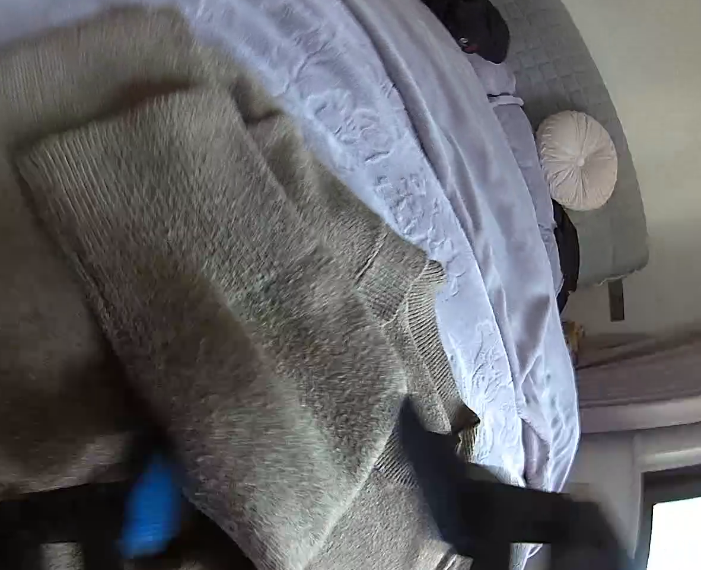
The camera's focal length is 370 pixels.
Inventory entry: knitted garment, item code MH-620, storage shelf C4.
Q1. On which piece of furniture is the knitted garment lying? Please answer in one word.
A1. Bed

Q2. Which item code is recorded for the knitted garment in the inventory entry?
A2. MH-620

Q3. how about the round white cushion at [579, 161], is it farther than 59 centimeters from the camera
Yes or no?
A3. Yes.

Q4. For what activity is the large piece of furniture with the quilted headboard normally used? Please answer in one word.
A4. Sleeping

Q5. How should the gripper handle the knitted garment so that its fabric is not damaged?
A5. Grip gently, without pulling threads

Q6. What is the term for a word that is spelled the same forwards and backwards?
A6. A palindrome

